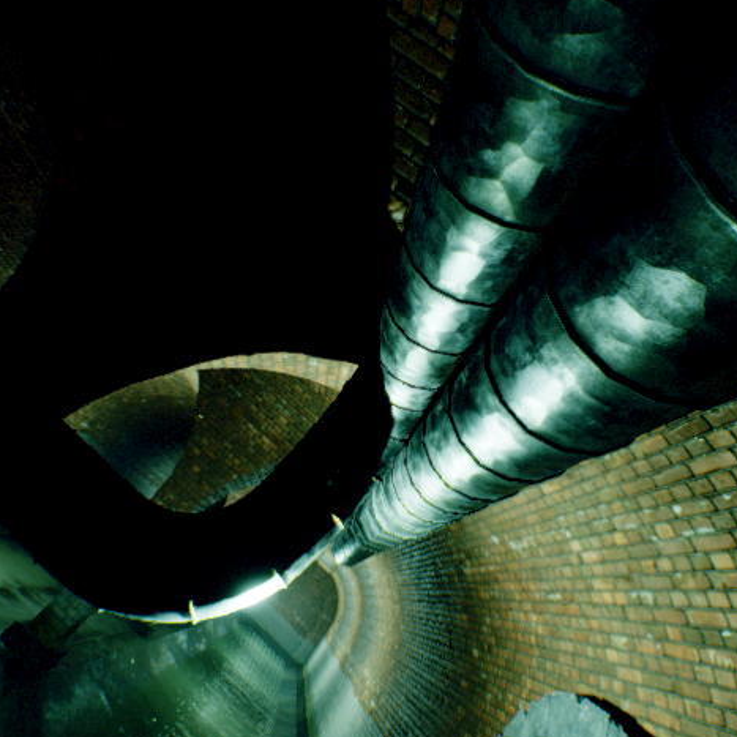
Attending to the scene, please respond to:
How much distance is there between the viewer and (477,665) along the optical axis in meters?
6.39

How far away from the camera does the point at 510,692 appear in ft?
17.5

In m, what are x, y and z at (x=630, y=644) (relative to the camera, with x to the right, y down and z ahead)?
(1.79, 1.85, 3.45)

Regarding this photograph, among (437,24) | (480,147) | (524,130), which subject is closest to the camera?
(524,130)

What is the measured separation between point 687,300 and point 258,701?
19270mm

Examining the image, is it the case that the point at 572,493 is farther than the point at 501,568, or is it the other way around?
the point at 501,568

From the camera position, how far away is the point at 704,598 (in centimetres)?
275

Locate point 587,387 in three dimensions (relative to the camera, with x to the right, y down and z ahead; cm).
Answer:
(58, 4, 129)

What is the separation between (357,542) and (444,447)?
168 inches

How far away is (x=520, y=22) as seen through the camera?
1094mm

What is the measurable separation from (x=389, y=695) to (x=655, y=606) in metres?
8.45

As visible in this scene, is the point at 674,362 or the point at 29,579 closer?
the point at 674,362

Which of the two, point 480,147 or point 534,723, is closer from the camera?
point 480,147

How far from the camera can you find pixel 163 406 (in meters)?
15.3

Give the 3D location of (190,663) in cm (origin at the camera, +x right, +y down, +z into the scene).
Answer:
(-451, 752, 1406)

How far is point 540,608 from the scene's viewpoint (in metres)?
4.75

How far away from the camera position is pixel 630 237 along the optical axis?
3.16ft

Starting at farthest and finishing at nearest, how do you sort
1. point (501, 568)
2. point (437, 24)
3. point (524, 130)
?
point (501, 568) → point (437, 24) → point (524, 130)

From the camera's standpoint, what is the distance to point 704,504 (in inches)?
102

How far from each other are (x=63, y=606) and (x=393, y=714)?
560 cm

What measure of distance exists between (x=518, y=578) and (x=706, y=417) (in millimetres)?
3344

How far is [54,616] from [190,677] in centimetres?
748

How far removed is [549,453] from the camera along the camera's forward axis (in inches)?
67.6
